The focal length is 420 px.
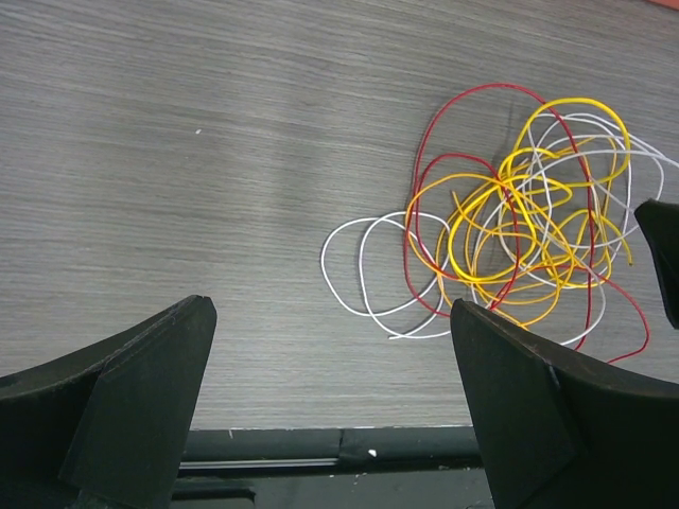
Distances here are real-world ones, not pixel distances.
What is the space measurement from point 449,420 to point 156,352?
0.320m

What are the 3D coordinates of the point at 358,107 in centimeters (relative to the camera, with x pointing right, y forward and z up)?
(1.2, 29.6, 10.6)

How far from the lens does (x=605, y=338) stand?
39.0cm

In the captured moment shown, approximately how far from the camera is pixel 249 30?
27.0cm

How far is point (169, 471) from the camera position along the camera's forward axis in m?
0.111

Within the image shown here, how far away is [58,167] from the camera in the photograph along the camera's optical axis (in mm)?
259

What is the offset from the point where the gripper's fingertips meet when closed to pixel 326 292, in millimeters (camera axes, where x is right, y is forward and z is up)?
(-7, 166, -8)

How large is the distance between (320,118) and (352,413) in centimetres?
23.1

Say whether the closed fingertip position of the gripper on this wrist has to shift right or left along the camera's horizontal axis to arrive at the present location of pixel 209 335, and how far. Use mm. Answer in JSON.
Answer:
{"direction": "left", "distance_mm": 42}

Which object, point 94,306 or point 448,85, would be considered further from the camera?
point 448,85

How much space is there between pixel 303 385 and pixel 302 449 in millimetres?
63

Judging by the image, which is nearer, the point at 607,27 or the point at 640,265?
the point at 607,27

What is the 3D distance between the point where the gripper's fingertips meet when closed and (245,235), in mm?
161

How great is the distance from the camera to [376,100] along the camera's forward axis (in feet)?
0.978

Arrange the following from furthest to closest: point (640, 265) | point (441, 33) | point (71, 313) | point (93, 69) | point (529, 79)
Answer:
point (640, 265) > point (529, 79) > point (441, 33) > point (71, 313) > point (93, 69)

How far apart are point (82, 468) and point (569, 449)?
0.087 m

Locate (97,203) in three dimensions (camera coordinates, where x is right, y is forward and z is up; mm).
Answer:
(-158, 267, 35)

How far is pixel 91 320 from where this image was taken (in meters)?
0.279

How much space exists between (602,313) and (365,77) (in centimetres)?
30.1

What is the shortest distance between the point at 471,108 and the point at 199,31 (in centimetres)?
20.0

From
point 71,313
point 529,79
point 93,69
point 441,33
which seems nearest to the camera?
point 93,69

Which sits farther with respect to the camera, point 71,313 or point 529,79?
point 529,79

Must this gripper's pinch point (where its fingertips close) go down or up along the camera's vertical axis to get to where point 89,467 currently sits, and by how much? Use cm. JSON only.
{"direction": "down", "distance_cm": 2.0}

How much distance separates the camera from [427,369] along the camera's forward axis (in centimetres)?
34.9

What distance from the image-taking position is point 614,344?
0.394 meters

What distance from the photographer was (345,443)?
1.174ft

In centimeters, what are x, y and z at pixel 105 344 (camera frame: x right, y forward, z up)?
(-5.5, 9.7, -2.0)
